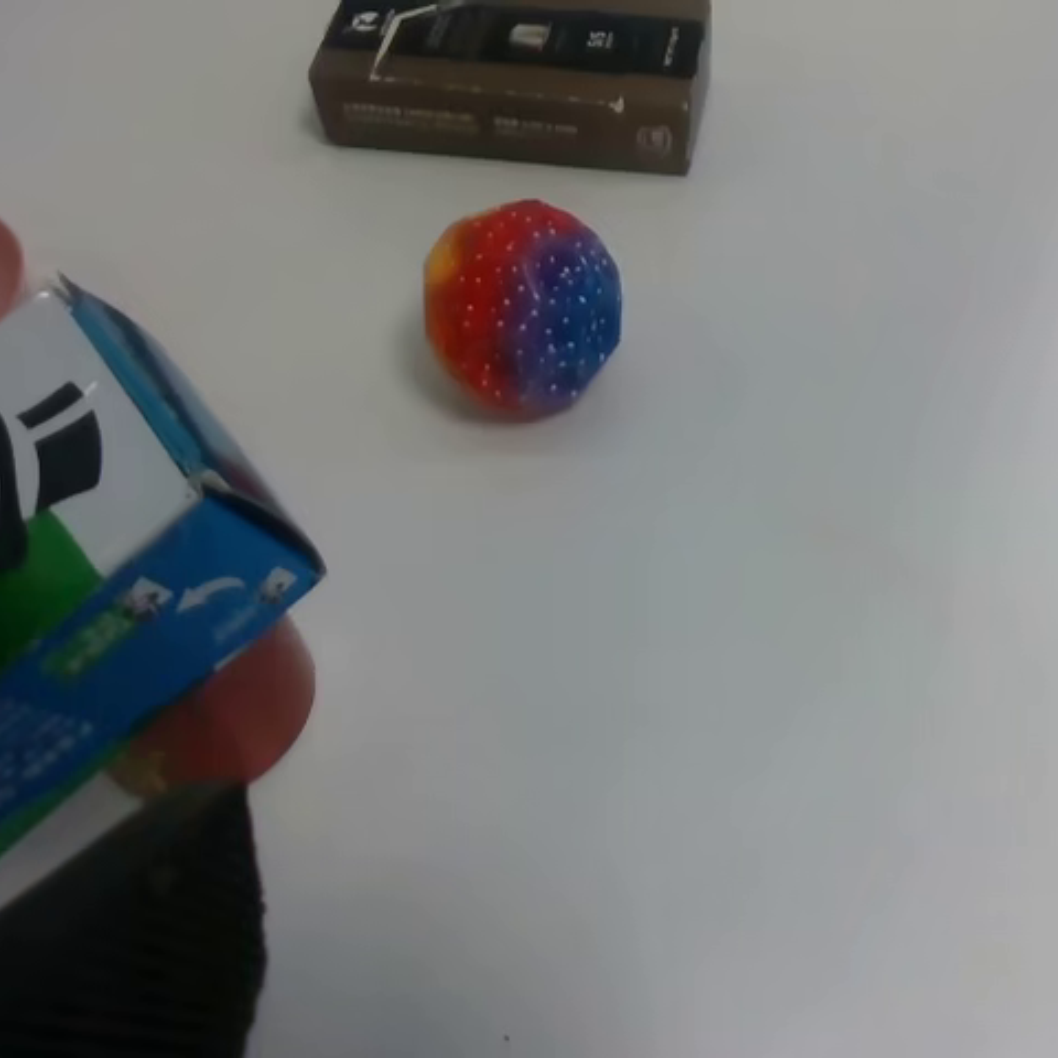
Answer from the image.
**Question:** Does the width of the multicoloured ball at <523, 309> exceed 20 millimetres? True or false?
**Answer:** true

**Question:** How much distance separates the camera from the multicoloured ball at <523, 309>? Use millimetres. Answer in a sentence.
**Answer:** The camera is separated from the multicoloured ball at <523, 309> by 347 millimetres.

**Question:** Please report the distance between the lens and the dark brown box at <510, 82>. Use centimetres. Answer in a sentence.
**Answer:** Looking through the camera, the dark brown box at <510, 82> is about 42.3 centimetres away.

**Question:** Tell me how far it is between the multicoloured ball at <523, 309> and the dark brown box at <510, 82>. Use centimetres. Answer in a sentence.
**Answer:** In the real scene, the multicoloured ball at <523, 309> and the dark brown box at <510, 82> are separated by 11.5 centimetres, point to point.

